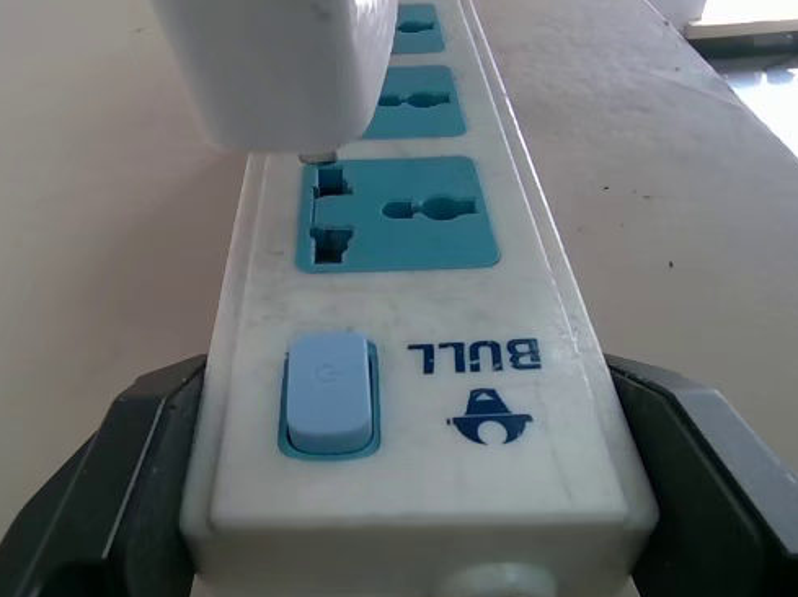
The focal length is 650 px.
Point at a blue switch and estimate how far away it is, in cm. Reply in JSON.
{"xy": [328, 392], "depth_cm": 8.4}
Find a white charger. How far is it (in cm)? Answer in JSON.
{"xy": [271, 31], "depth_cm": 7.0}
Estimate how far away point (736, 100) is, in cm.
20.1
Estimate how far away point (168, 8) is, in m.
0.07
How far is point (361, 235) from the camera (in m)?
0.11
